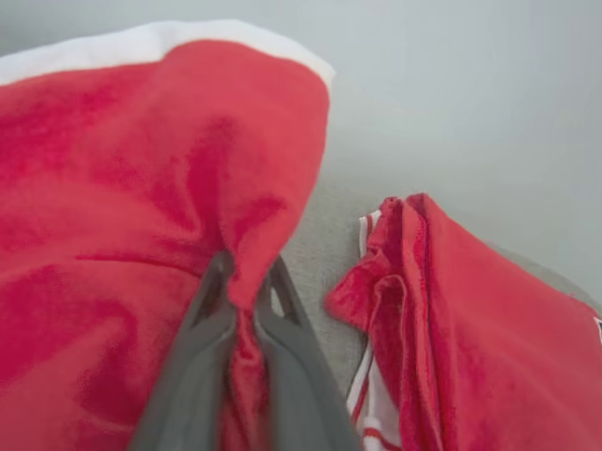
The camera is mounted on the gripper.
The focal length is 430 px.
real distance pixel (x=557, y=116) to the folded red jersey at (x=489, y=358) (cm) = 28.1
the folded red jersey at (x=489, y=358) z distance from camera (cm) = 19.9
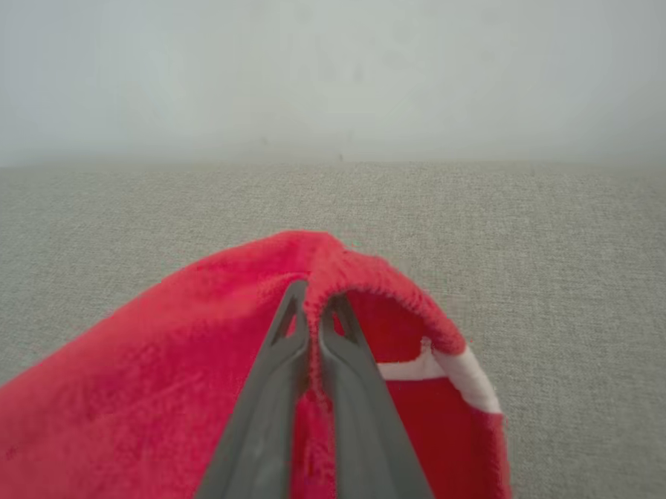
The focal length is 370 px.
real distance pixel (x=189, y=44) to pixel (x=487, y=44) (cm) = 28.4
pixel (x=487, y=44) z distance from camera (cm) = 33.2
